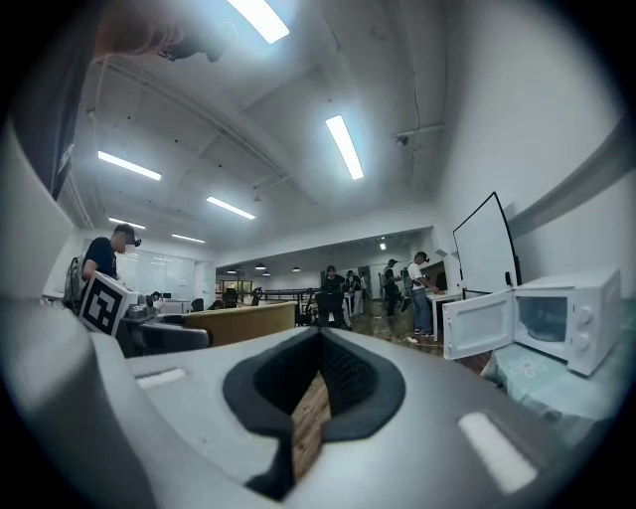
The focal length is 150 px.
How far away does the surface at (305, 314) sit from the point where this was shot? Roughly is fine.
3.3 m

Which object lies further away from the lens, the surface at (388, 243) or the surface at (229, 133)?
The surface at (388, 243)

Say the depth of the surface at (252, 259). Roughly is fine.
5.0 m

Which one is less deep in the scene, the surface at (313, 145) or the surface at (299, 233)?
The surface at (313, 145)

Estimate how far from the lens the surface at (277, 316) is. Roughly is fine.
0.2 m

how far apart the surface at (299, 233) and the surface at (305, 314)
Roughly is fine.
2.2 m

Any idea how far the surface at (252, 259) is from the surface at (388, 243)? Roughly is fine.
4.8 m

